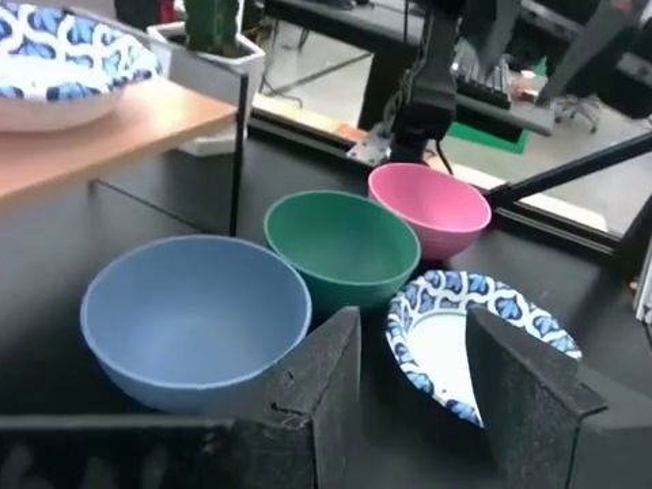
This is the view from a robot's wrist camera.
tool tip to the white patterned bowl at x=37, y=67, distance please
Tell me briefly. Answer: 0.398 m in a straight line.
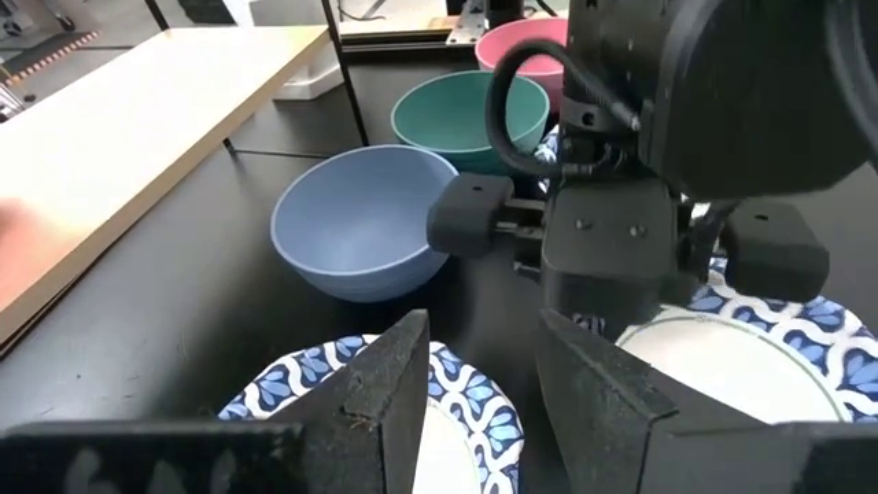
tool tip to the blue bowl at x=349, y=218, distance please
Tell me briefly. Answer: 0.304 m in a straight line.
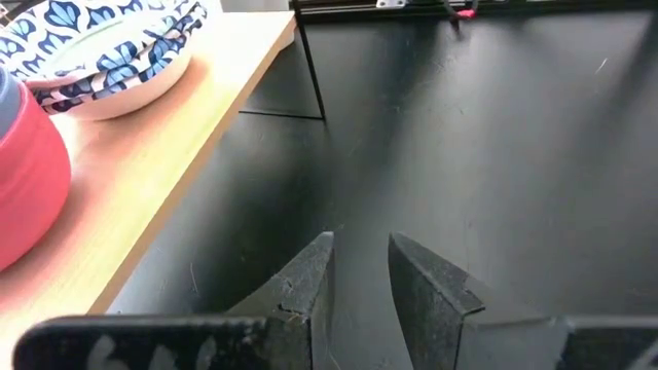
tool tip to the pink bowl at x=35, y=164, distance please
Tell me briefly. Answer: 0.183 m in a straight line.
